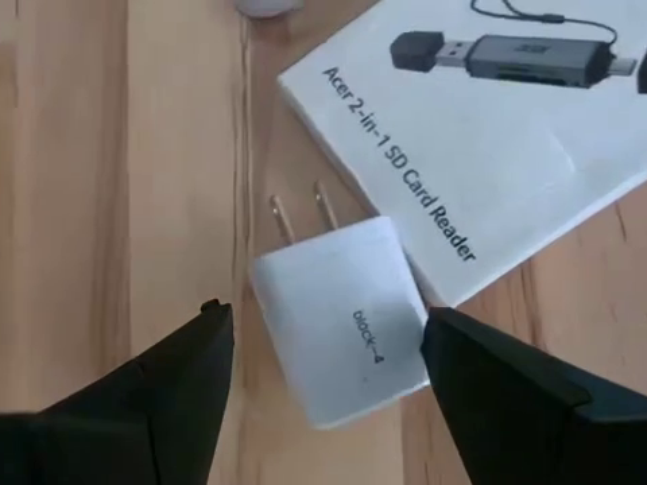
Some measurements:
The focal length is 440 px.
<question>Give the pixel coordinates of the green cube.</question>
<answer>This image doesn't seem to have a green cube in it.</answer>
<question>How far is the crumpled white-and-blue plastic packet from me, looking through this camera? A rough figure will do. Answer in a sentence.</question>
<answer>I don't see a crumpled white-and-blue plastic packet.</answer>
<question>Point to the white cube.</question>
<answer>(340,321)</answer>
